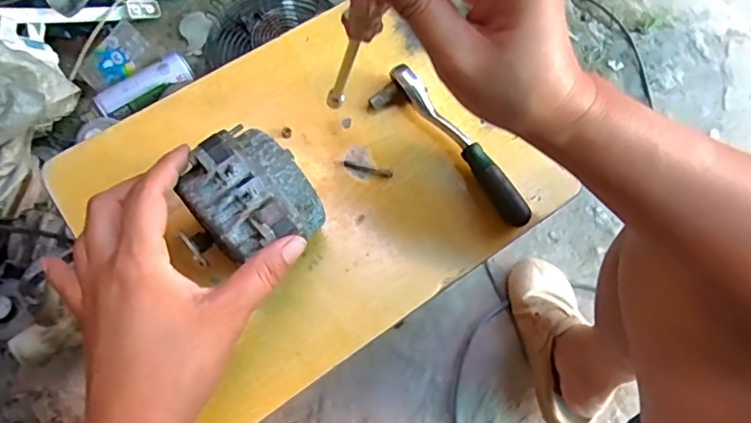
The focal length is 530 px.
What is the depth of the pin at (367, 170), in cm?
40.7
